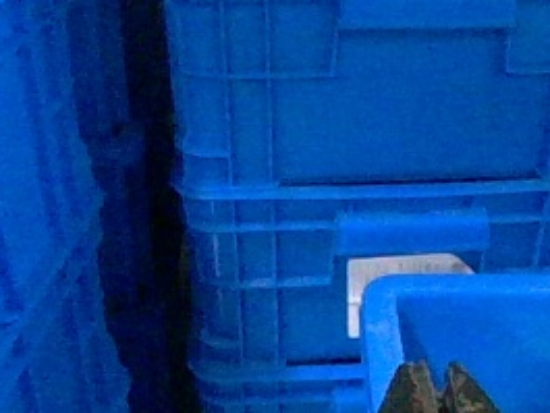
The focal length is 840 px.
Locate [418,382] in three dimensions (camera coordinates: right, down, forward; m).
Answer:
(0.016, 0.020, 0.095)

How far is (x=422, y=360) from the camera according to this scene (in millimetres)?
441

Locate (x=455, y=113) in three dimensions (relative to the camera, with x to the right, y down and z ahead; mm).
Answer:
(116, -60, 532)

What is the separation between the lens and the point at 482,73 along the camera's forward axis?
20.46 inches

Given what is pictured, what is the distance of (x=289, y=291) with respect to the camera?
1.927ft

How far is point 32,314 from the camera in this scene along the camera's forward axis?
0.457 meters

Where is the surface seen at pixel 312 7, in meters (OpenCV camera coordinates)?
(0.023, -0.116, 0.493)

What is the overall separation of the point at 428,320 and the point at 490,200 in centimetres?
15.7

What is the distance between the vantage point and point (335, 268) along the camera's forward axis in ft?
1.895

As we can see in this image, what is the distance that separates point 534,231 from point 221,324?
23.0 cm

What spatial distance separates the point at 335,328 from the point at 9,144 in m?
0.278

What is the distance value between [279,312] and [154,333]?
130 mm

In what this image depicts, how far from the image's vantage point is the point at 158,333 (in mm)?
681

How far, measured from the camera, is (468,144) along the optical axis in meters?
0.543

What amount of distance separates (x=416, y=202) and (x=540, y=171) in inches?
3.46

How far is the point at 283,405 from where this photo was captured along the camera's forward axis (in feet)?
2.089

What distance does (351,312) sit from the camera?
0.597 meters
